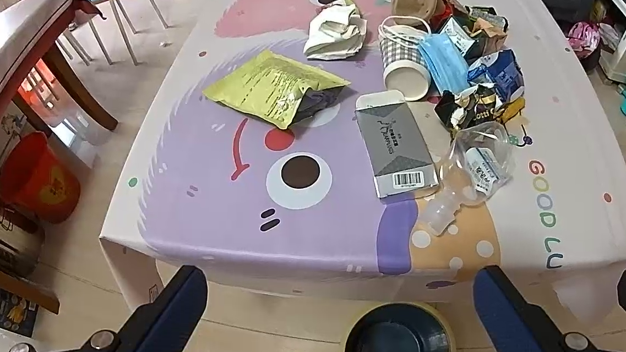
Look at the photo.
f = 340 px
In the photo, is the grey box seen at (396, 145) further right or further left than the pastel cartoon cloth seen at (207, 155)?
Right.
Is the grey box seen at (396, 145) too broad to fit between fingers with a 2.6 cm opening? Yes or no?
Yes.
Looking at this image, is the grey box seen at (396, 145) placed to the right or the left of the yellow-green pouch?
Right.
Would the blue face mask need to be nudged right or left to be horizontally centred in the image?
Left.
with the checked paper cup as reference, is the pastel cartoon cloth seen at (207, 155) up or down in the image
Down.
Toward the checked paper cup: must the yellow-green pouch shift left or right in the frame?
Right.
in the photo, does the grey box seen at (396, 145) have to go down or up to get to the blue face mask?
Up.
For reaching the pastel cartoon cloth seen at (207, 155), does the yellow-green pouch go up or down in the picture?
Down.
